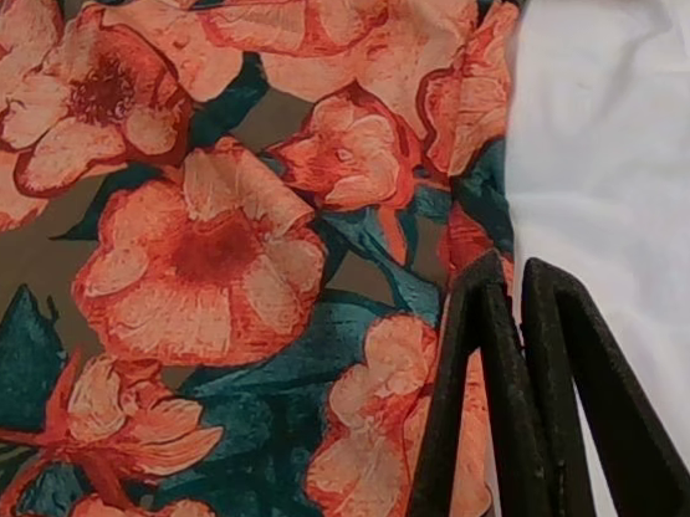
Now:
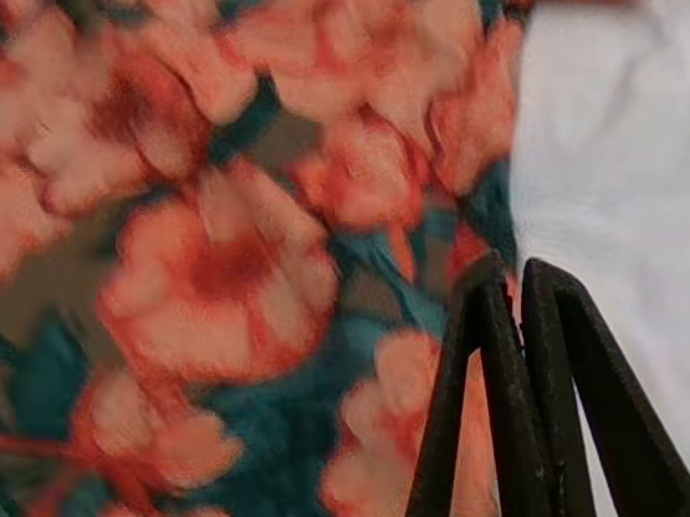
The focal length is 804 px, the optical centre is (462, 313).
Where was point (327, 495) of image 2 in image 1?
[312, 485]
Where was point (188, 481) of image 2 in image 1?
[164, 470]
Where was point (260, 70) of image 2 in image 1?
[247, 50]
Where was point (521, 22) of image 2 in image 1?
[518, 5]
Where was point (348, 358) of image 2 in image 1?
[336, 343]
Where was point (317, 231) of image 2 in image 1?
[305, 213]
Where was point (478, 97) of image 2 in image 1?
[472, 79]
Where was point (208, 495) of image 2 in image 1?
[185, 484]
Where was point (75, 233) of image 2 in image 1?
[50, 212]
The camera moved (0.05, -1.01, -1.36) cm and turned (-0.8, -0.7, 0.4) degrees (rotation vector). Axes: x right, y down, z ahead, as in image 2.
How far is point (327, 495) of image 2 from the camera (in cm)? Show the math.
In image 1: (312, 485)
Lens distortion: small
Without the rotation = (312, 485) rotated by (0.8, 0.7, -0.4) degrees = (324, 474)
Disparity in y = 474 − 495 = -21 px
Pixels from centre = 474 − 313 = 161 px
Depth = (focal length × move down − pixels from centre × move ahead) ÷ disparity = (804 × (-1.01) − 161 × (-1.36)) ÷ (-21) = (-812.04 − (-218.96)) ÷ (-21) = -593.08 ÷ (-21) = 28.2 cm
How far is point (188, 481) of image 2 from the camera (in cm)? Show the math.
In image 1: (164, 470)
Lens distortion: small
Without the rotation = (164, 470) rotated by (0.8, 0.7, -0.4) degrees = (177, 460)
Disparity in y = 460 − 481 = -21 px
Pixels from centre = 460 − 313 = 147 px
Depth = (focal length × move down − pixels from centre × move ahead) ÷ disparity = (804 × (-1.01) − 147 × (-1.36)) ÷ (-21) = (-812.04 − (-199.92)) ÷ (-21) = -612.12 ÷ (-21) = 29.1 cm
